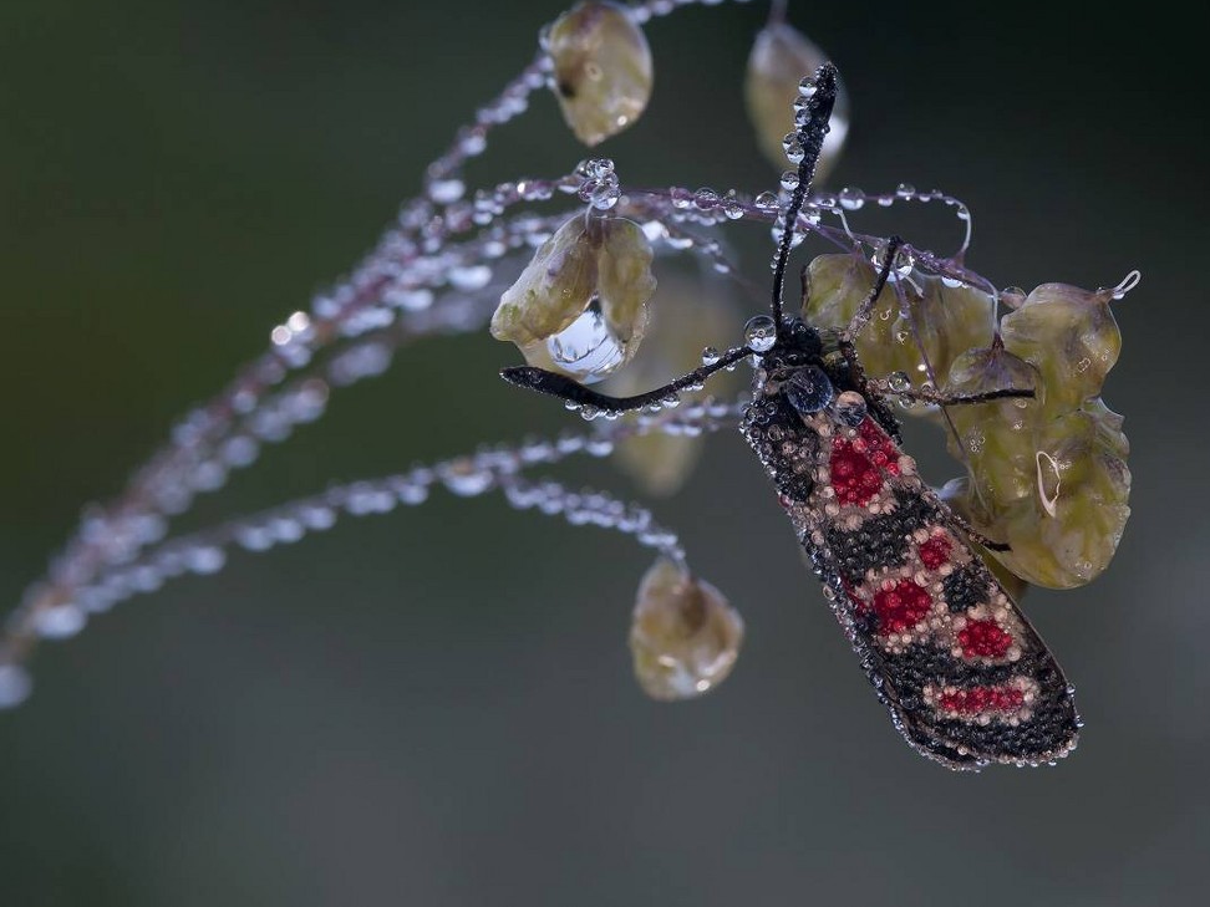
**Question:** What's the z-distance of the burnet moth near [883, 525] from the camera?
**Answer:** 4.2 cm

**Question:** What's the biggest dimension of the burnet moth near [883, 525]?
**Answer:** 1.7 cm

